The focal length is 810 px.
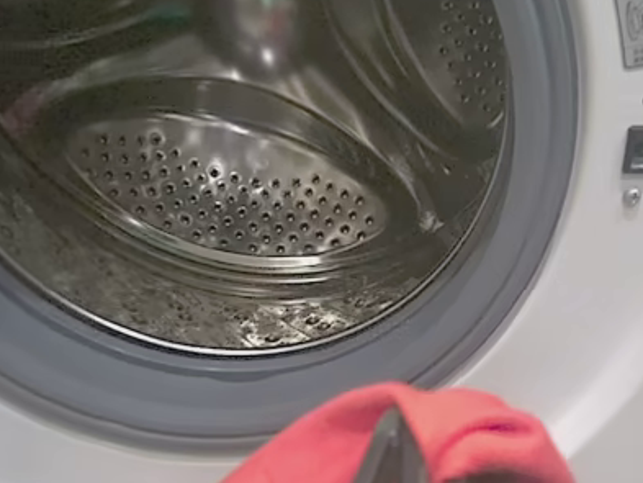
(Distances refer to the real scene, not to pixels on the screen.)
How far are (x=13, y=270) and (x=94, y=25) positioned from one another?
0.981 feet

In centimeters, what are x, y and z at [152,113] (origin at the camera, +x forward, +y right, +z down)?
(74.5, -14.1, -10.8)

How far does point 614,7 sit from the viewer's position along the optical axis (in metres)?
0.34

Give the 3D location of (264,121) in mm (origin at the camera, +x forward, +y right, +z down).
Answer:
(744, -47, -104)

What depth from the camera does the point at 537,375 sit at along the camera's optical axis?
0.42 meters

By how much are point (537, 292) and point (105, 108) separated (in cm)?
46.9

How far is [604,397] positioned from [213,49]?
0.46 m

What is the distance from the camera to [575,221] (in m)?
0.39

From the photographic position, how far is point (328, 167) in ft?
2.50

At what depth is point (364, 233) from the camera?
781mm

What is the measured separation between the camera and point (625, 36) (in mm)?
345

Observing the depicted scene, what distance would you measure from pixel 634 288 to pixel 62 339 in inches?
12.18

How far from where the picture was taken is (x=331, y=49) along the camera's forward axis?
71.4 cm

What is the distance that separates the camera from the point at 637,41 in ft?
1.13

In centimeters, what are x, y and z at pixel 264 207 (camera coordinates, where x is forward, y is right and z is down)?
(76.9, -5.0, -3.1)

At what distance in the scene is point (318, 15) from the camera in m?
0.70

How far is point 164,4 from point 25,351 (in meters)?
0.36
